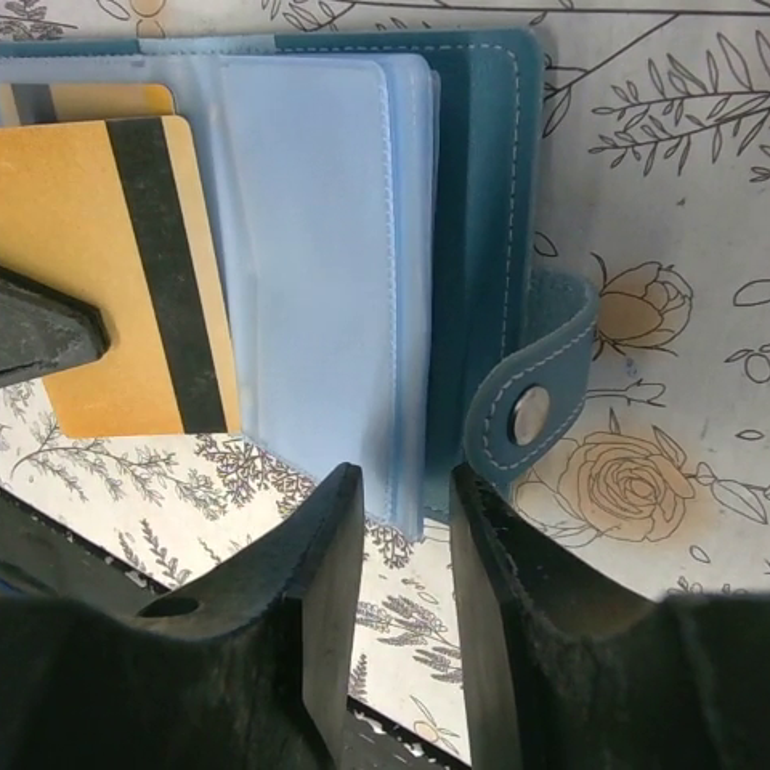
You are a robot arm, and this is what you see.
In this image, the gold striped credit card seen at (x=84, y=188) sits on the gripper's left.
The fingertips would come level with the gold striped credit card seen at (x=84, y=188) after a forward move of 59 mm.
